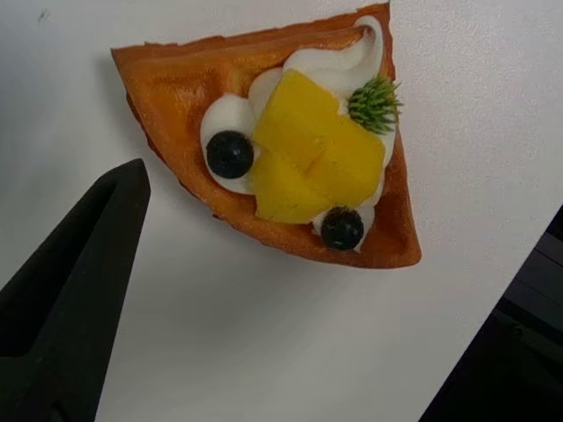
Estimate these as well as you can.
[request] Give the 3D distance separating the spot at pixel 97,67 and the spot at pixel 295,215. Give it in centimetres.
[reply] 9 cm
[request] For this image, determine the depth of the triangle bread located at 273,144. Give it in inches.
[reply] 6 in
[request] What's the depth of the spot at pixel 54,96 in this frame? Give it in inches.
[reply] 8 in
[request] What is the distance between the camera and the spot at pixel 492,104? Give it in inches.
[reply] 8 in
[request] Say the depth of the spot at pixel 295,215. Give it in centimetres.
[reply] 16 cm
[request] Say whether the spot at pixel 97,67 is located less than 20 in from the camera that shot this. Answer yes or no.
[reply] yes
